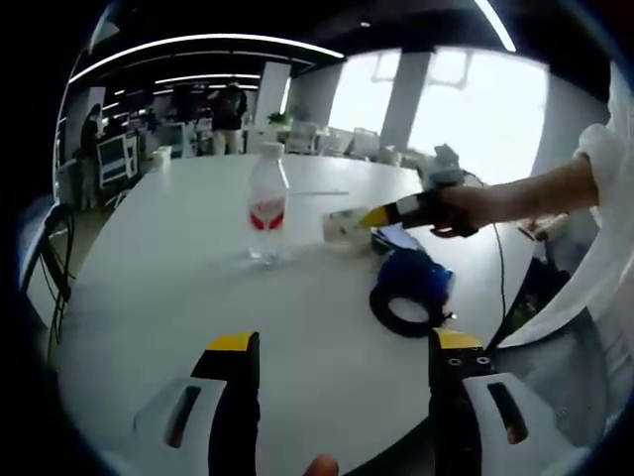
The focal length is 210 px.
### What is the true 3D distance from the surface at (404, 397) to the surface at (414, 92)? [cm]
333.0

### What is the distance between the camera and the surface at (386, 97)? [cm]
280.7

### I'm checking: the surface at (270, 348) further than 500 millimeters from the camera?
No.

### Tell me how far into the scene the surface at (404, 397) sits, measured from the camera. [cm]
17.4

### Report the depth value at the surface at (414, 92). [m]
2.298

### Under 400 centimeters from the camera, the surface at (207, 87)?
Yes.

